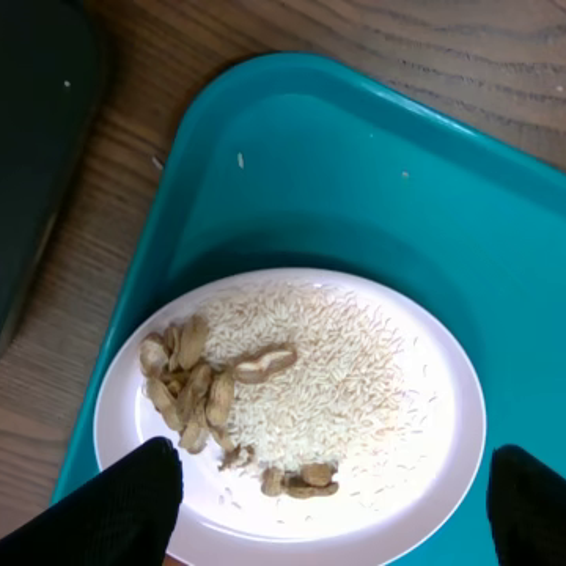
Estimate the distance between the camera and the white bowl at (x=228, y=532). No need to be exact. 28 cm.
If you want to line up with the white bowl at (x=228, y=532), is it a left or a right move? Left.
